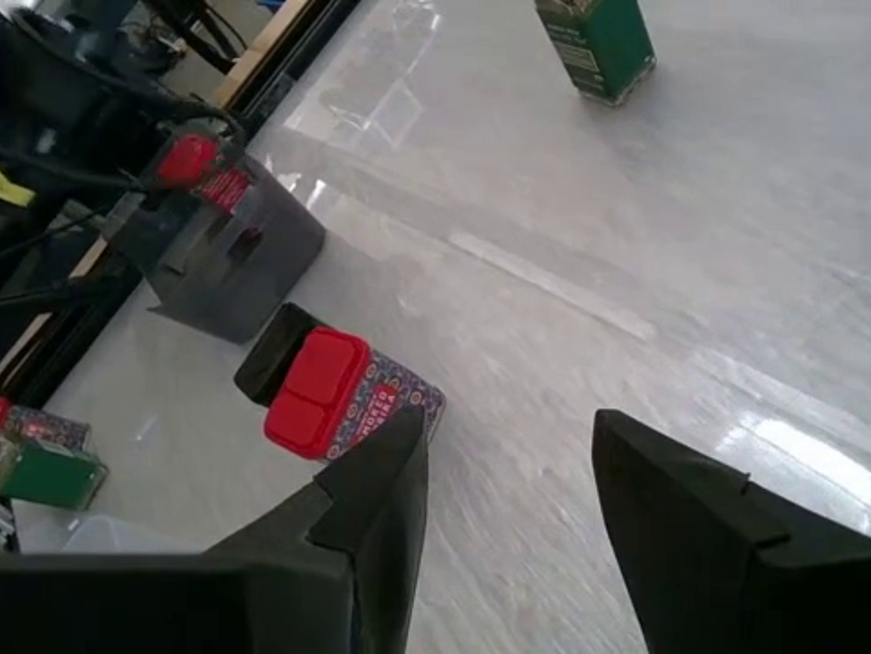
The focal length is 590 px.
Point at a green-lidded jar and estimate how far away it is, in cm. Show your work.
Pixel: (22, 469)
Opposite edges: (15, 496), (29, 438)
Apparent size = sqrt((29 - 15)^2 + (496 - 438)^2) = 60 px
Physical size ≈ 4.6 cm
Depth = focal length * physical size / apparent size = 590 * 4.6 / 60 = 45.2 cm
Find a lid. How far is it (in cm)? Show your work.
Pixel: (329, 364)
Opposite edges: (288, 449), (344, 333)
Apparent size = sqrt((344 - 288)^2 + (449 - 333)^2) = 129 px
Physical size ≈ 6.5 cm
Depth = focal length * physical size / apparent size = 590 * 6.5 / 129 = 29.7 cm
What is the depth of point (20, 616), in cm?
3.5
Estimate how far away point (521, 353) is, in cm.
35.1
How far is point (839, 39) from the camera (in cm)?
33.4
